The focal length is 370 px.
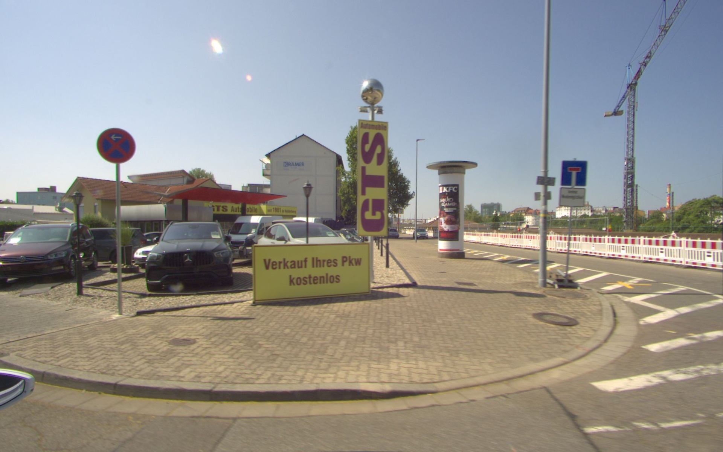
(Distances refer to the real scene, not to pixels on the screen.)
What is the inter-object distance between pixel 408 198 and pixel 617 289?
4826 cm

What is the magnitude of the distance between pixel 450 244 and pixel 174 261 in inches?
480

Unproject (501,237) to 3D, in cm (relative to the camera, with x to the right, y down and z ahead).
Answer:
(1162, 39, 3072)

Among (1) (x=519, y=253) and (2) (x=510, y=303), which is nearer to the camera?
(2) (x=510, y=303)

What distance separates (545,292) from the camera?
27.7 ft

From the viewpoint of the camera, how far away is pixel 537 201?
30.0 feet

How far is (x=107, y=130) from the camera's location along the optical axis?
6.46 m

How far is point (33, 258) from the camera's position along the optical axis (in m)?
10.0

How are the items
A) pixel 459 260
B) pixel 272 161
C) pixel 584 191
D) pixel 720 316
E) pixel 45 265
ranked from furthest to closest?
1. pixel 272 161
2. pixel 459 260
3. pixel 45 265
4. pixel 584 191
5. pixel 720 316

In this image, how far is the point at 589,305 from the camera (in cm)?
726

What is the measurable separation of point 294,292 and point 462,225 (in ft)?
38.9

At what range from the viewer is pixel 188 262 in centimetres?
860

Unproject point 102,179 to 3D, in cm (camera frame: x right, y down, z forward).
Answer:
(-2818, -555, 4018)

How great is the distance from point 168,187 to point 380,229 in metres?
45.4

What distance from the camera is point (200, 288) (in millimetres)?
9302

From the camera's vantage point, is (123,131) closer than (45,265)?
Yes

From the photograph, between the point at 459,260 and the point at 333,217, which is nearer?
the point at 459,260

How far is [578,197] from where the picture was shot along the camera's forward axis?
29.1ft

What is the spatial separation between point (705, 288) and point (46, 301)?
1559 centimetres

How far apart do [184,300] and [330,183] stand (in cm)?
5021

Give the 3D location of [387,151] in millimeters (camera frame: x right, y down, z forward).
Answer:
(610, -1837, 8740)

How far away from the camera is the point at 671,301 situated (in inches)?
305

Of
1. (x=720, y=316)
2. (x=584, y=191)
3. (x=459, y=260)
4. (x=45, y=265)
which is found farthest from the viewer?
(x=459, y=260)
